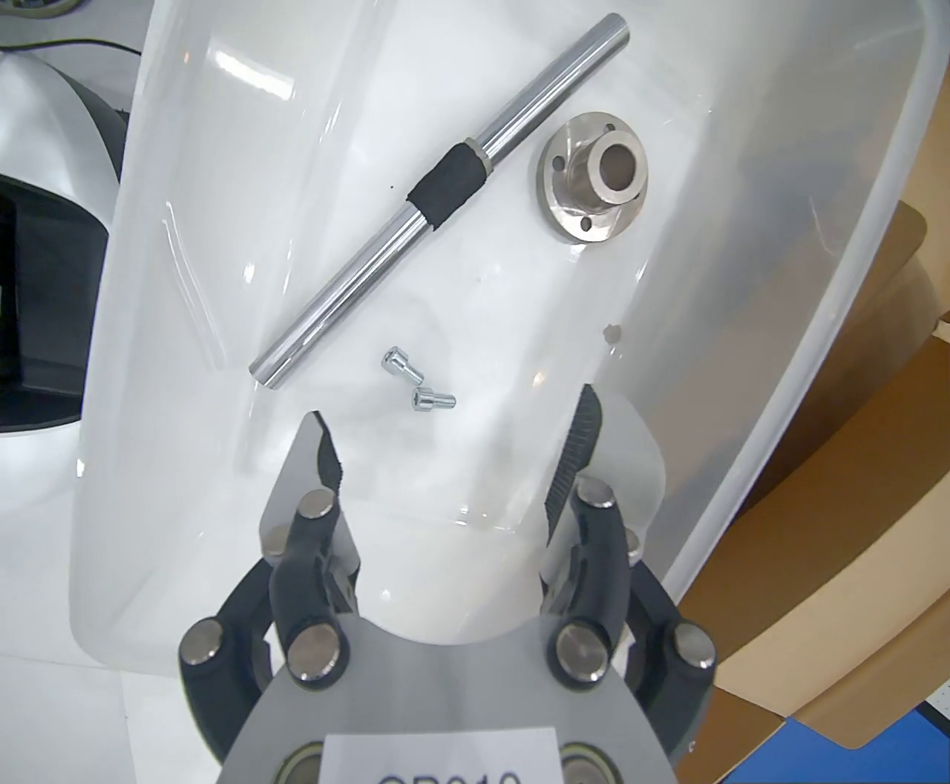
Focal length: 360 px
(1) Estimate the round flange at <591, 167>'s real width, not how big it looks in the image.
Solution: 5.0 centimeters
